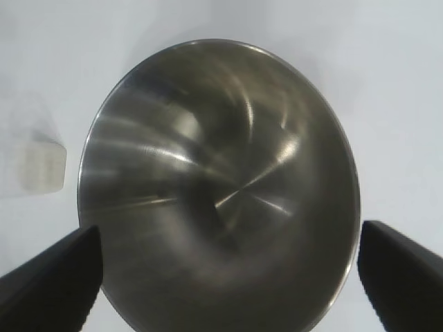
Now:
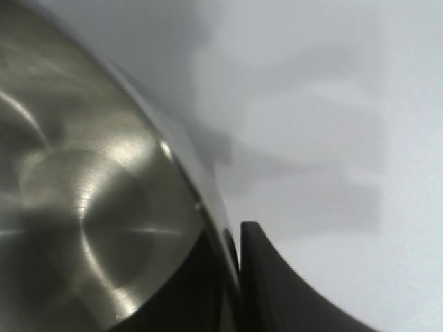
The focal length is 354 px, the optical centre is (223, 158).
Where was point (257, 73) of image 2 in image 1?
[345, 119]
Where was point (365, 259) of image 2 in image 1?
[404, 231]
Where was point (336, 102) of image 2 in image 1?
[390, 137]
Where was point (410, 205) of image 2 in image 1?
[433, 200]
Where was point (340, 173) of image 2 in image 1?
[391, 178]
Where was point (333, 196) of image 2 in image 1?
[386, 191]
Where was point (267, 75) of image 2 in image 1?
[351, 120]
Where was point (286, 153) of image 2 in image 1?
[359, 164]
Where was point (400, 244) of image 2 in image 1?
[426, 223]
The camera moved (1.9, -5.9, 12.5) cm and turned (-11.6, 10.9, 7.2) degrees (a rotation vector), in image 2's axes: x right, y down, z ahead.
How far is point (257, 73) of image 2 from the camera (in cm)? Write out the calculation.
Same point in image 1: (345, 119)
Lens distortion: small
Without the rotation = (345, 119) rotated by (11.6, -10.9, -7.2) degrees = (267, 36)
Parallax in y = 36 − 73 = -37 px
Pixels from centre = 36 − 158 = -122 px
Depth = (focal length × move down − pixels from centre × move ahead) ÷ parallax = (354 × (-5.9) − (-122) × 12.5) ÷ (-37) = (-2088.6 − (-1525)) ÷ (-37) = -563.6 ÷ (-37) = 15.2 cm
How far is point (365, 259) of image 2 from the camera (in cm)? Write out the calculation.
Same point in image 1: (404, 231)
Lens distortion: small
Without the rotation = (404, 231) rotated by (11.6, -10.9, -7.2) degrees = (326, 139)
Parallax in y = 139 − 259 = -120 px
Pixels from centre = 139 − 158 = -19 px
Depth = (focal length × move down − pixels from centre × move ahead) ÷ parallax = (354 × (-5.9) − (-19) × 12.5) ÷ (-120) = (-2088.6 − (-237.5)) ÷ (-120) = -1851.1 ÷ (-120) = 15.4 cm
